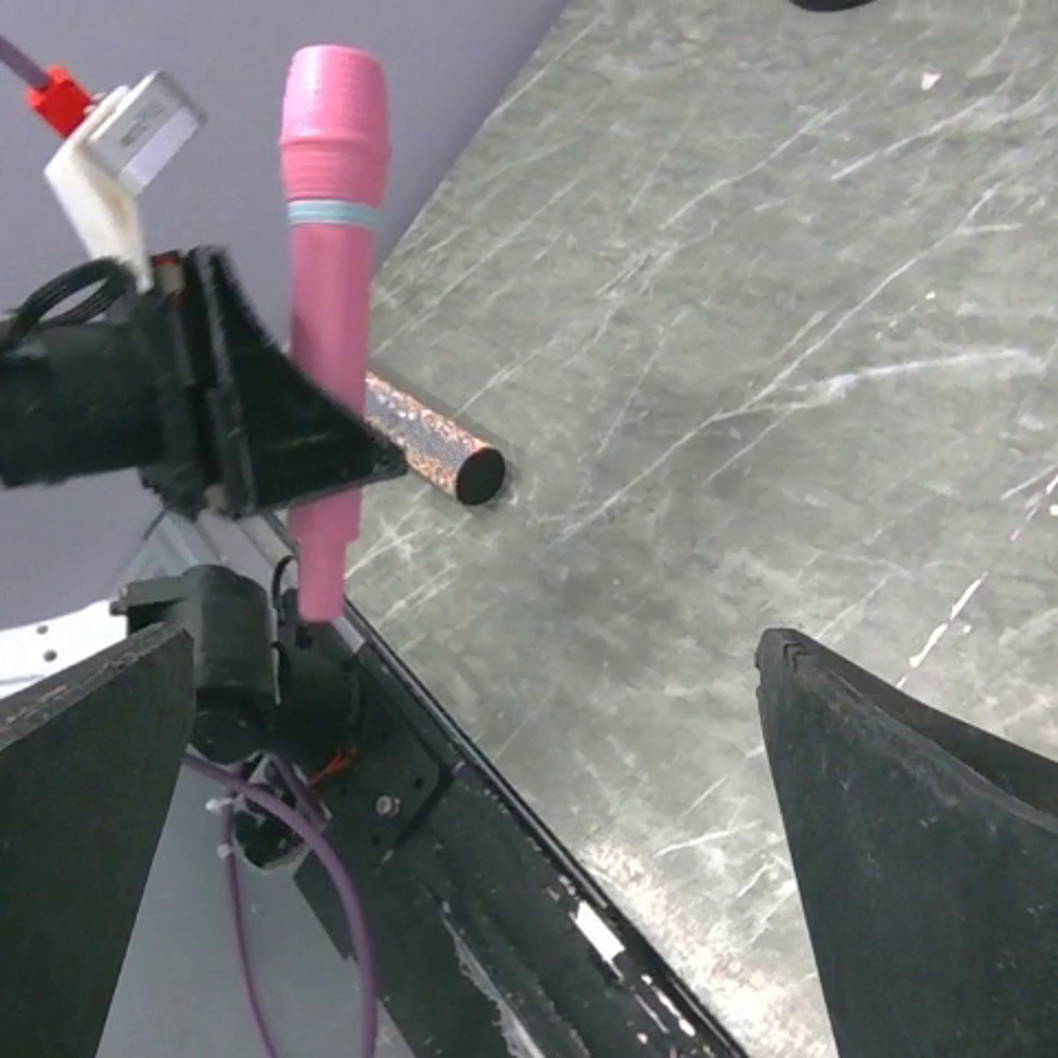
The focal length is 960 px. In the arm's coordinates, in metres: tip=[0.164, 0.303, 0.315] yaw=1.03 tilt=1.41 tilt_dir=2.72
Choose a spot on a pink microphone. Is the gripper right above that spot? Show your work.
Pink microphone: at (336, 144)
Going straight down, the gripper lands at: (958, 879)
Error right in the picture ≈ -0.112 m
Error up in the picture ≈ 0.245 m
Picture right, in the arm's axes = (cos(yaw), sin(yaw)) = (cos(1.03), sin(1.03)) = (0.515, 0.857)
Picture up, in the arm's axes = (-sin(yaw), cos(yaw)) = (-0.857, 0.515)
Move = error right × picture right + error up × picture up = -0.112 × (0.515, 0.857) + 0.245 × (-0.857, 0.515) = (-0.268, 0.030) m
Goal = tip + move = (0.164, 0.303) + (-0.268, 0.030) = (-0.104, 0.333) m
Distance to move = √((-0.268)² + 0.030²) = 0.270 m
Lined up (within 0.02 m)? 0.270 ≥ 0.02, so no
